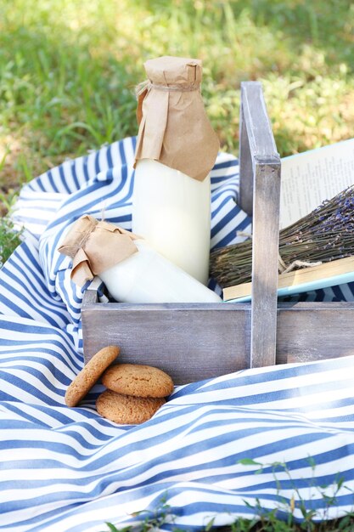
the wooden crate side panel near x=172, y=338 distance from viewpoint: 1.089 meters.
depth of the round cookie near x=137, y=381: 1.049 meters.
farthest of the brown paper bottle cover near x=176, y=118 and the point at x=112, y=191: The point at x=112, y=191.
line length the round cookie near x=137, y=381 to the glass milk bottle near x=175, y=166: 0.217 meters.
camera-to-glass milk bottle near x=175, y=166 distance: 1.109 meters.
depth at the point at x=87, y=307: 1.076 meters.
